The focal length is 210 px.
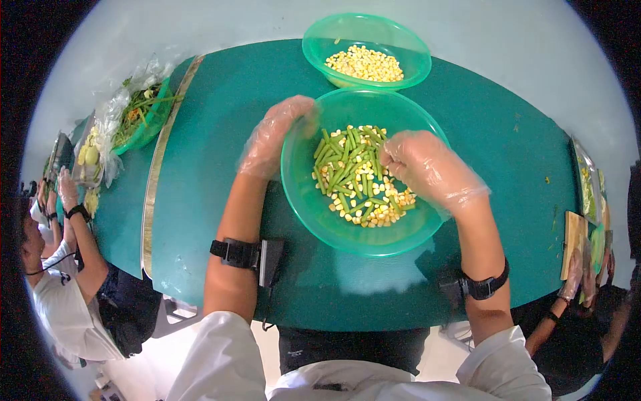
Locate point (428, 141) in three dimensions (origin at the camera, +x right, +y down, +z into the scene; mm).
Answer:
(111, -81, 207)

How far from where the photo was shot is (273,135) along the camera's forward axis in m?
0.236

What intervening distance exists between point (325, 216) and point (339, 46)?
37.2 cm

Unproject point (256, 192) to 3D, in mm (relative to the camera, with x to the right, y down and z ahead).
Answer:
(-101, -26, 261)

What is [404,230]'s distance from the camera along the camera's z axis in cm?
30.7

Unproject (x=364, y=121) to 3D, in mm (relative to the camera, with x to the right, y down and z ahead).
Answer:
(55, -154, 324)

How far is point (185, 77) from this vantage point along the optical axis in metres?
0.344

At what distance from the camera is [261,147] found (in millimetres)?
243

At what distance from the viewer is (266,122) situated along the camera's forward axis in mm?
234

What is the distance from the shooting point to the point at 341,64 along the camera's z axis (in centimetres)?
33.4

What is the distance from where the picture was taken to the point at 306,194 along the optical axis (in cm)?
30.6

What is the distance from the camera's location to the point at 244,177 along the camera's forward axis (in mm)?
253

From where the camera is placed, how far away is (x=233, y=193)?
0.835 ft
